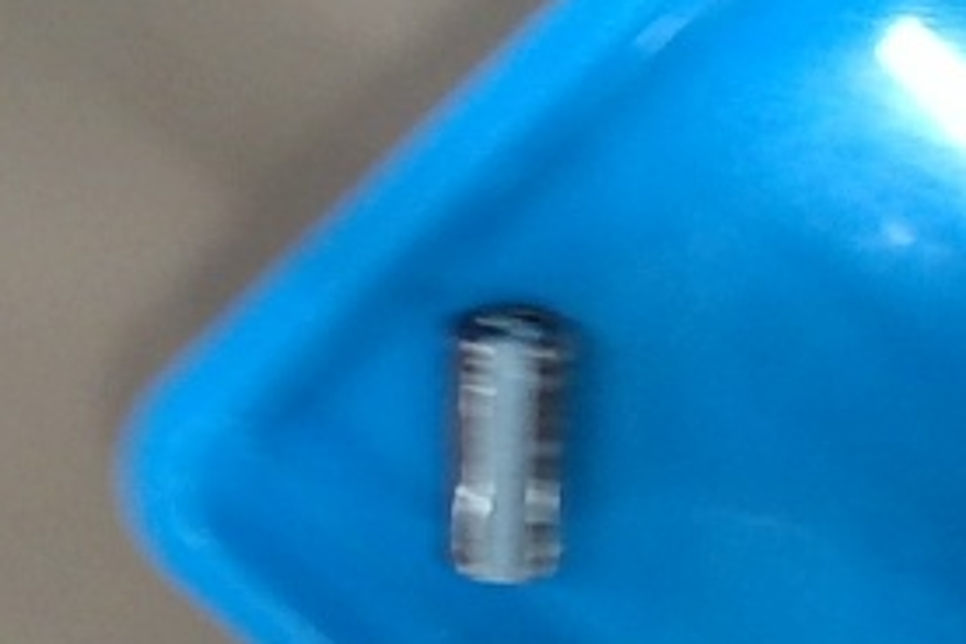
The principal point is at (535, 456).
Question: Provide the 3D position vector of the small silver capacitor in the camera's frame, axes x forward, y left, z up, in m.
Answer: [0.309, 0.005, 0.002]

